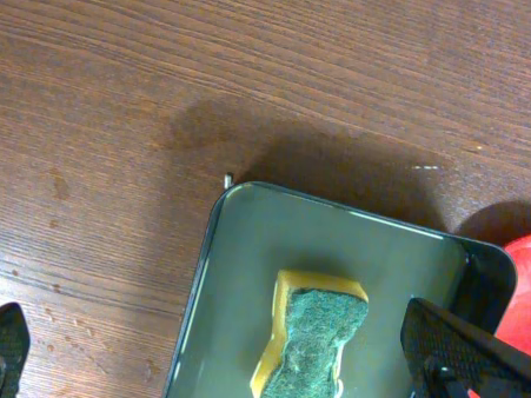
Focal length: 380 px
Query: Should someone push the sponge at (x=319, y=310) rightward, as the camera sees it, to bring it within the gripper's reach?
Result: no
Query: For 'the gripper does not have the sponge at (x=319, y=310) on its ___ side' to be accurate in the camera view, which word goes in the blank, left or right?
Result: left
